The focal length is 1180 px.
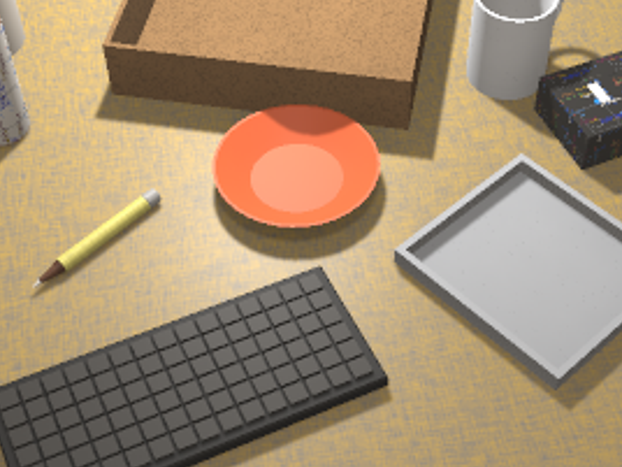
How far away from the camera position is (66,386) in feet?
3.13

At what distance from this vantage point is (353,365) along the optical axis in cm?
95.6

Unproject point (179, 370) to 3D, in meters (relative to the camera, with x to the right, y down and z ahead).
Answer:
(-0.106, 0.111, 0.957)

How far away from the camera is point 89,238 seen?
3.453ft

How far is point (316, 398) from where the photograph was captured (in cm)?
94.1

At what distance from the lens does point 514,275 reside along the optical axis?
103.1 cm

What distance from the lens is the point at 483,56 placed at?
1.15m

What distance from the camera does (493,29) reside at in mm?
1118

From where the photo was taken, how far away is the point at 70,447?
914 mm

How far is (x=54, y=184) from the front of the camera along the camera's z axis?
1115 mm
